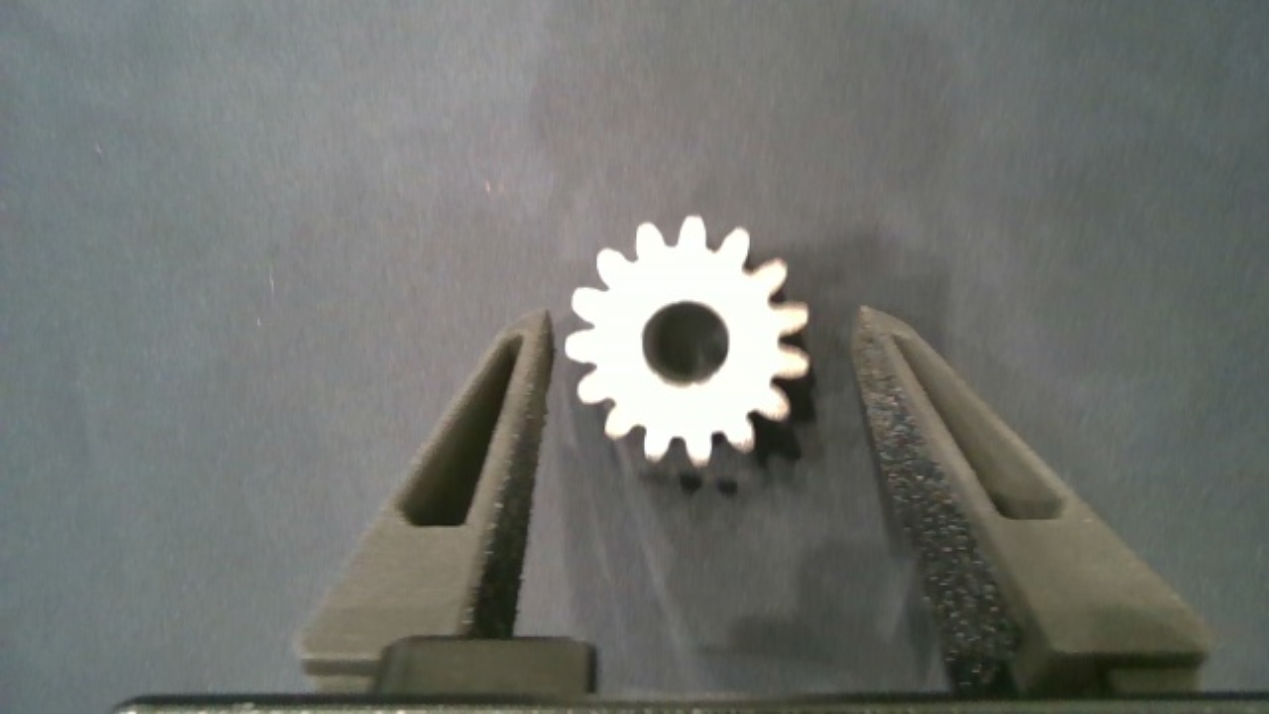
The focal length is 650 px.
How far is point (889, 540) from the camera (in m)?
0.132
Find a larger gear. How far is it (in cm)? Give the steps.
Position in the image: (681, 306)
Edge pixels: (566, 341), (780, 341)
Size in the image = 780 − 566 = 214 px
Physical size ≈ 3.6 cm
Distance = focal length × physical size ÷ size in the image = 650 × 3.6 ÷ 214 = 10.9 cm
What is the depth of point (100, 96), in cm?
15.3
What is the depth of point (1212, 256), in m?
0.121
